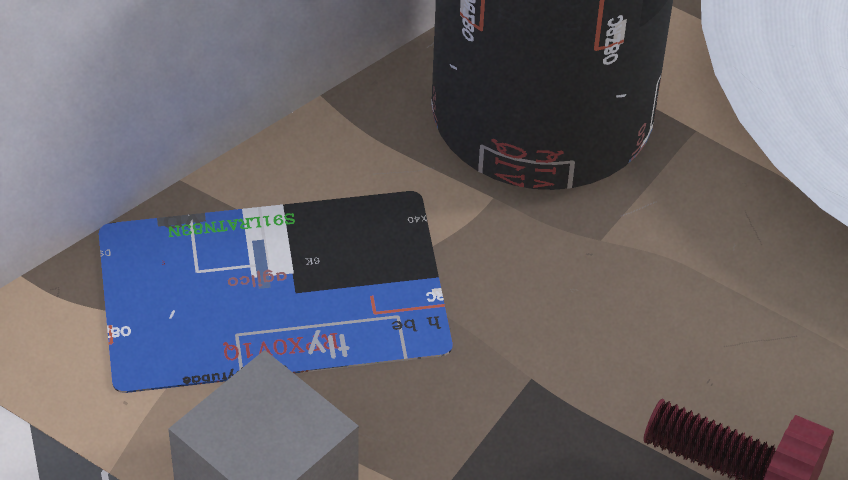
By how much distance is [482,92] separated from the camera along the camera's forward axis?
584 millimetres

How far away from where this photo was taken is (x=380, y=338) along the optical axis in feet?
1.90

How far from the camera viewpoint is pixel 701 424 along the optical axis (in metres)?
0.55

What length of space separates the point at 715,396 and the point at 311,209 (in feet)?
0.39

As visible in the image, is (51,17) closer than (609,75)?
Yes

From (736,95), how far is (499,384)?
0.348ft

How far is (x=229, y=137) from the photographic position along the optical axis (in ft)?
2.02

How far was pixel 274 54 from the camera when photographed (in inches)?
23.79

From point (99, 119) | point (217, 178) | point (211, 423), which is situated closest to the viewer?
point (211, 423)

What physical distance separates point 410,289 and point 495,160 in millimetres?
42

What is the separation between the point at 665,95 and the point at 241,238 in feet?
0.42

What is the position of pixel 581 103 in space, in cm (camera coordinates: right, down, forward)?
(4.0, -3.5, 57.9)

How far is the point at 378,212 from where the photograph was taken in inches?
23.83

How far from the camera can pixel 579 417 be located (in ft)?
1.86

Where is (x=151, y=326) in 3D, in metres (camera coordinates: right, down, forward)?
(-0.069, 0.022, 0.580)

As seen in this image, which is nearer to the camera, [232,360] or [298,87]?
[232,360]

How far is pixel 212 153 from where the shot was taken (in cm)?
61.4

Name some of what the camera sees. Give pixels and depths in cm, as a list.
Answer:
- card (271, 290): 58.9 cm
